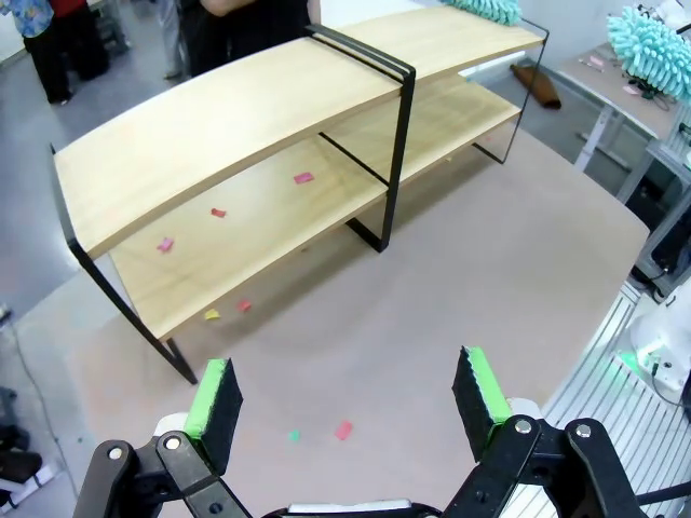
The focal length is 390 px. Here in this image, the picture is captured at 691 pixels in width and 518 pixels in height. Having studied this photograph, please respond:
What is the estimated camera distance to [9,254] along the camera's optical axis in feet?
5.367

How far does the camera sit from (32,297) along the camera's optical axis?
1.510 meters

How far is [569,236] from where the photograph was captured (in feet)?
2.473

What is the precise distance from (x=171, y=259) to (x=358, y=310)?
312 millimetres

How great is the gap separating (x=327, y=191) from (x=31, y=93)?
12.959 feet

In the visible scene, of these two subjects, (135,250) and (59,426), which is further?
(59,426)

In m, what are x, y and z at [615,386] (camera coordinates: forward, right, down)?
(0.700, 0.606, 0.274)

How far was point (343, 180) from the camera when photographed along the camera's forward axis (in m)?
0.595

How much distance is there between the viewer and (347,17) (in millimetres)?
1374

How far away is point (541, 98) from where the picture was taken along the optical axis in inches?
100.78

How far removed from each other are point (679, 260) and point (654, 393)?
1434 millimetres

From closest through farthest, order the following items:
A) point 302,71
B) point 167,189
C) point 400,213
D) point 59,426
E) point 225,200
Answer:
point 167,189 < point 302,71 < point 225,200 < point 400,213 < point 59,426

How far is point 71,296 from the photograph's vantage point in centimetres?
153.6

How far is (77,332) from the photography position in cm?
143.8

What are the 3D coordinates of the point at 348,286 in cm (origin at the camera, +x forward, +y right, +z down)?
(67.5, 0.5, 3.8)

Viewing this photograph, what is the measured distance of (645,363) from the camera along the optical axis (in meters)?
0.701

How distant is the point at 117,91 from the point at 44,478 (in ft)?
8.738

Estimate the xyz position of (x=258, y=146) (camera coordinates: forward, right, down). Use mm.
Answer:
(365, -85, -116)

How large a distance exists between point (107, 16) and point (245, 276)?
338.7cm

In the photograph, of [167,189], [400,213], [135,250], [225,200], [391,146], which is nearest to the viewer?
[167,189]

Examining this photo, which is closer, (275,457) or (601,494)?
(601,494)

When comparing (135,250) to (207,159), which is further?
(135,250)

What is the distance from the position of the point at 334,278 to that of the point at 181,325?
0.298m
